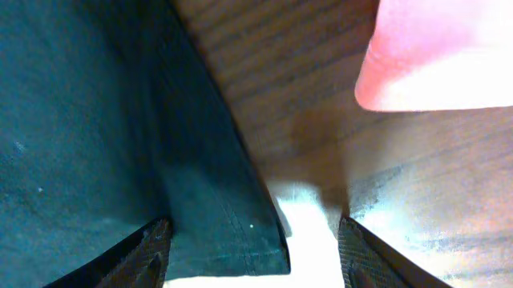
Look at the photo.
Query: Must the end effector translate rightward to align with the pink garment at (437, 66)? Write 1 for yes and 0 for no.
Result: 1
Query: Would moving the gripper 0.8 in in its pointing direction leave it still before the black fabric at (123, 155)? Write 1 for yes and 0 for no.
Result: 0
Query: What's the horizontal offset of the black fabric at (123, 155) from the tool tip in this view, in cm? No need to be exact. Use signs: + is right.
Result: -5
